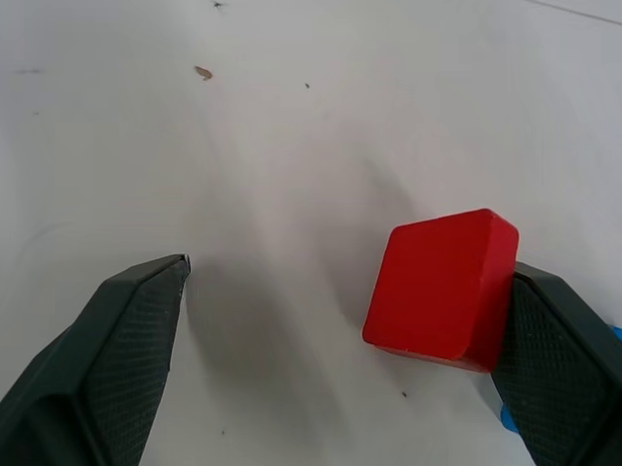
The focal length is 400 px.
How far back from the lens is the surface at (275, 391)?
Looks like 9.7 cm.
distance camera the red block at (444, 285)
About 8.3 cm.
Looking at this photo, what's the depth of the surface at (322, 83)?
Maybe 12.4 cm.
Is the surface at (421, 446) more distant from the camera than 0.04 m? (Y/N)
Y
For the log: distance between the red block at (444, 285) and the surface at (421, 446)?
Approximately 4.3 cm.
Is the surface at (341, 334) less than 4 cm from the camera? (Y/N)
N
